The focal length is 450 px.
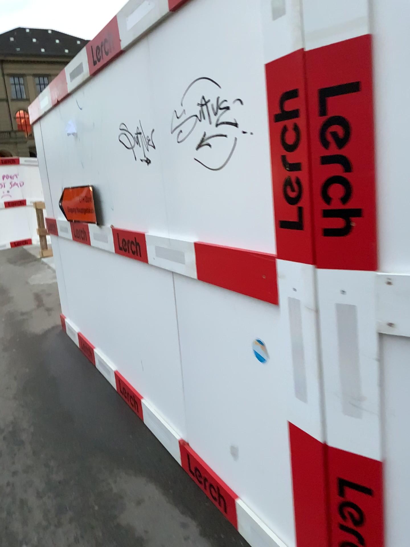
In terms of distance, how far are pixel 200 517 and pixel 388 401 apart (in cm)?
116

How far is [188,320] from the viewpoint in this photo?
6.30 feet

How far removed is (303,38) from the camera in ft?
3.40

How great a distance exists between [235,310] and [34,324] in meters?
3.52

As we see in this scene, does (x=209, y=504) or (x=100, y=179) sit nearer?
(x=209, y=504)

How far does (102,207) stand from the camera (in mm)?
2744

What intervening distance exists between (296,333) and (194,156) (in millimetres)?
745

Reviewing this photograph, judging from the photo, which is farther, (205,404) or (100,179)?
(100,179)

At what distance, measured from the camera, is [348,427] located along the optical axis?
117 cm

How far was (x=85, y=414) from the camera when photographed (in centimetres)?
280

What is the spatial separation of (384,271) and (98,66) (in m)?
1.86

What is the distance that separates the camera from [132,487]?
6.90 feet

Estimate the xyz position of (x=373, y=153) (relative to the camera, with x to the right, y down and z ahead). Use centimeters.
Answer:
(38, -25, 100)

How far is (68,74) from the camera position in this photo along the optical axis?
113 inches

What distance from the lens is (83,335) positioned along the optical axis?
12.5ft

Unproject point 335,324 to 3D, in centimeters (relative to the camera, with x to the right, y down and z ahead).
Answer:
(33, 14, 114)

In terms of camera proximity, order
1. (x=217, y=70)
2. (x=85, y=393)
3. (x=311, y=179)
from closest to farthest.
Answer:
(x=311, y=179)
(x=217, y=70)
(x=85, y=393)

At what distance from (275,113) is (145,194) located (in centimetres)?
106

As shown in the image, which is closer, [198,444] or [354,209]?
[354,209]

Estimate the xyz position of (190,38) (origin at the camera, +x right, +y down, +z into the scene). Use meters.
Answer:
(-0.05, -0.76, 1.50)

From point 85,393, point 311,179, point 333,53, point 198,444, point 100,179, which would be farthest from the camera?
point 85,393

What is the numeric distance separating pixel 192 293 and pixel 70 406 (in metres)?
1.57

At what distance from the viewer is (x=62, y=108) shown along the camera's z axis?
326cm
